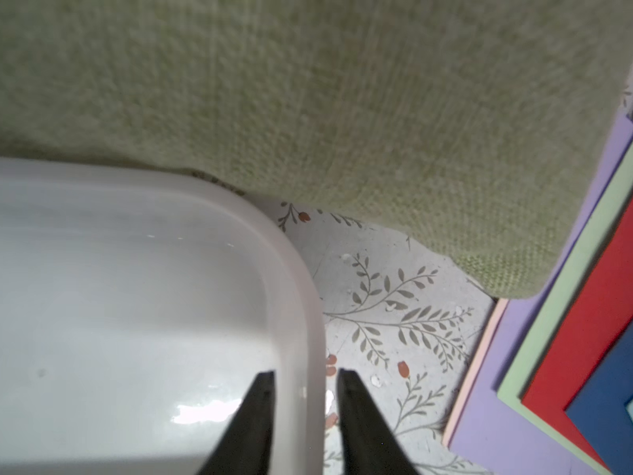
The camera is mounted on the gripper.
Q: What is the forward (approach-axis) distance from the jaw tips to the red envelope seen at [605, 314] (meters)? Digits only.
A: 0.062
Q: Tell me which way, left or right, the TCP should go for the red envelope seen at [605, 314].
A: right
